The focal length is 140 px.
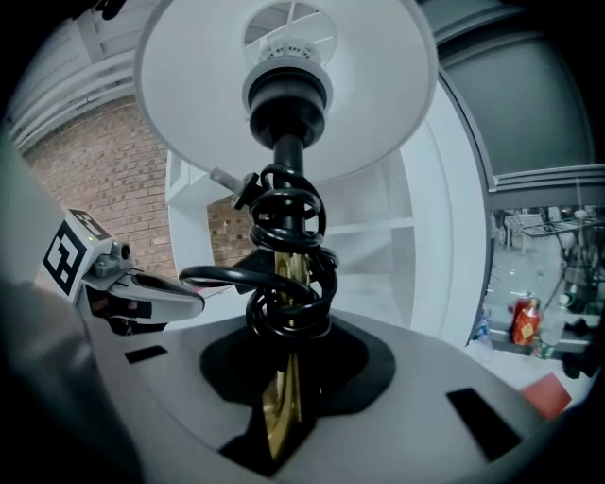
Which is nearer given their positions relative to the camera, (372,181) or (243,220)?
(372,181)

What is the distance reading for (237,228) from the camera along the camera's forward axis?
0.98m

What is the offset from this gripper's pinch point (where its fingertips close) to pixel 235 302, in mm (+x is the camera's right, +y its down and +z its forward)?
(-270, 204, 425)

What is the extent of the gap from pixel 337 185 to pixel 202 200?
0.70 meters

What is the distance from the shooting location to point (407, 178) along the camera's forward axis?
20.2 cm

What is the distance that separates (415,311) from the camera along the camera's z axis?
0.22 meters

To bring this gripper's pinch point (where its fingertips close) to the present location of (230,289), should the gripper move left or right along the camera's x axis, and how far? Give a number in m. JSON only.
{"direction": "left", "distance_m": 0.375}

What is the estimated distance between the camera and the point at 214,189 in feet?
1.86

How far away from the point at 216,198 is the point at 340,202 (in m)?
0.65

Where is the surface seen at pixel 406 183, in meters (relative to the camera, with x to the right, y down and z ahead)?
(0.182, -0.100, 0.208)

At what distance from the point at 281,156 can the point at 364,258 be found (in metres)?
0.56

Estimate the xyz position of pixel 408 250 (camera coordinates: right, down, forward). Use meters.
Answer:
(0.213, 0.019, 0.249)

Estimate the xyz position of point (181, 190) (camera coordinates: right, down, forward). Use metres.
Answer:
(-0.518, -0.216, 0.486)

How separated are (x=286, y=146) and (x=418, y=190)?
23.7 centimetres

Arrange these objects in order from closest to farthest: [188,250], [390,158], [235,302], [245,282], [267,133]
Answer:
[245,282]
[267,133]
[390,158]
[235,302]
[188,250]

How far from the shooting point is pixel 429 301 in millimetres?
203

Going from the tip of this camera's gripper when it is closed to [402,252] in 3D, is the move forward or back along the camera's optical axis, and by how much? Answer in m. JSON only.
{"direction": "forward", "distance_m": 0.196}

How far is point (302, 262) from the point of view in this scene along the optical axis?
7.9 centimetres

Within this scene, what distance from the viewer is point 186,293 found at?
0.13 metres

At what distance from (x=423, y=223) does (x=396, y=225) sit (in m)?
0.05

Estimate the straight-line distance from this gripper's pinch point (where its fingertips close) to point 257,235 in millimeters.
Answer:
66

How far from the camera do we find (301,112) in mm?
74

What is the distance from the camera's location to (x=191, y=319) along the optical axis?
40.0 cm

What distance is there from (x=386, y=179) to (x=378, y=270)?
0.35 metres

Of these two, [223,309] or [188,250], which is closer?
[223,309]

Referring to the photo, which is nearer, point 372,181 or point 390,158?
point 390,158

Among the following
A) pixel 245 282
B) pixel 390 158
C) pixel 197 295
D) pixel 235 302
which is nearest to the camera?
pixel 245 282
